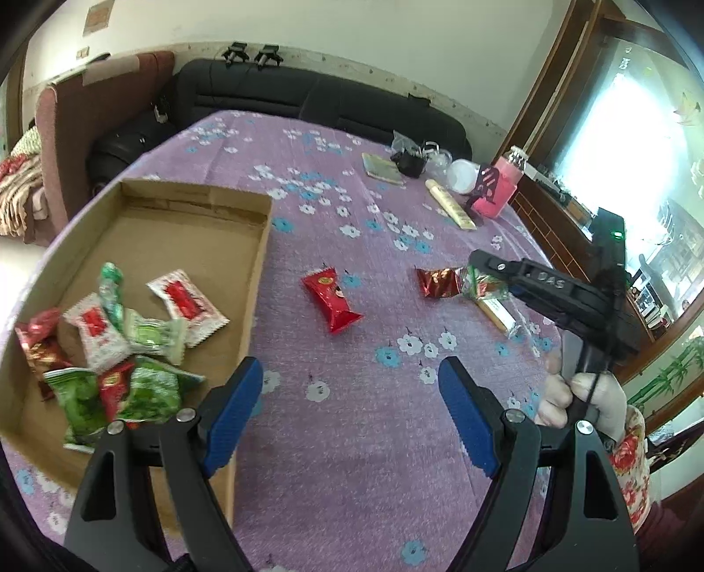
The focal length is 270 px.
| purple flowered tablecloth pixel | [374, 198] |
| est. distance the spot at pixel [364, 130] to the red packet at [330, 299] (centimeters) | 134.5 |
| pixel of the shallow cardboard box | [260, 247] |
| relative depth the black sofa at [308, 97] wrt the spot at pixel [511, 420] (centimeters) | 106.1 |
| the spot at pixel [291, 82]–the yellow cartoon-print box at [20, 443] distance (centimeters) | not visible |
